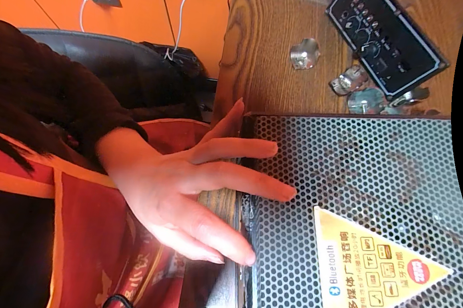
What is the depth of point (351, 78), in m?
0.256
